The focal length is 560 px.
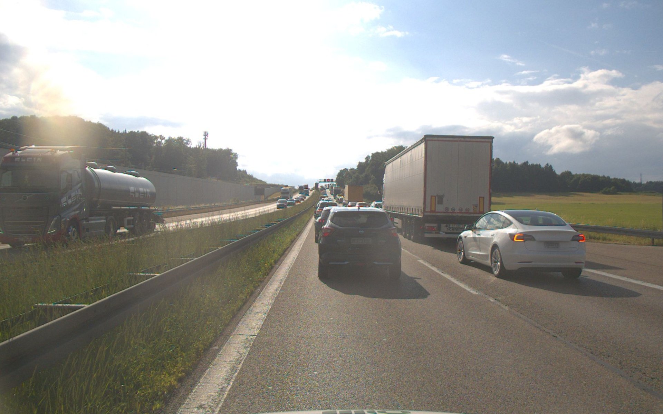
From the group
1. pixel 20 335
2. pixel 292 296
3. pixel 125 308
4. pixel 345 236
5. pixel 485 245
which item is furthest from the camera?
pixel 485 245

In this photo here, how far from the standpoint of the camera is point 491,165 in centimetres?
2085

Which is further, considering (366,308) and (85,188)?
(85,188)

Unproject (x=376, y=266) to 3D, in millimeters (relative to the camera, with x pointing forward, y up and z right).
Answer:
(11706, -1268, 835)

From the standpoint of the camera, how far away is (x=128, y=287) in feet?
17.8

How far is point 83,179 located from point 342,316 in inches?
724

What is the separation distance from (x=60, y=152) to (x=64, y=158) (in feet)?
3.33

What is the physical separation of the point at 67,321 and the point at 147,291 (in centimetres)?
183

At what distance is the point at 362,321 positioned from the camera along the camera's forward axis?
7460mm

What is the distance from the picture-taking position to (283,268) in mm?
13343

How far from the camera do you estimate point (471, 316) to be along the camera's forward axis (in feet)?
25.2

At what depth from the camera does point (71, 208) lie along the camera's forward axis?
22508 mm

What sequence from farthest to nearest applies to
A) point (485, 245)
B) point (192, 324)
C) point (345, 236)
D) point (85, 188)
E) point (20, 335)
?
1. point (85, 188)
2. point (485, 245)
3. point (345, 236)
4. point (192, 324)
5. point (20, 335)

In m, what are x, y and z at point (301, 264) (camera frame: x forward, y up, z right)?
(14.17, -1.47, -0.90)

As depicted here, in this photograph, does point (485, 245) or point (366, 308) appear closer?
point (366, 308)

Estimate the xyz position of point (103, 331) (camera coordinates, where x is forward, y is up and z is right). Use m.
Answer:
(4.42, -0.97, -1.85)

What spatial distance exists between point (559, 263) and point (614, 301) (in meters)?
2.31

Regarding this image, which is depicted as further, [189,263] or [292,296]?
[292,296]

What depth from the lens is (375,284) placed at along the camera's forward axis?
10.8 meters

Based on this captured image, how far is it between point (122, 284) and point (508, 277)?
8861 millimetres

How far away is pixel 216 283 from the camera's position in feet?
25.2

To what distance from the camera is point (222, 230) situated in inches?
480

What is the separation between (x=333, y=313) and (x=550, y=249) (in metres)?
5.68
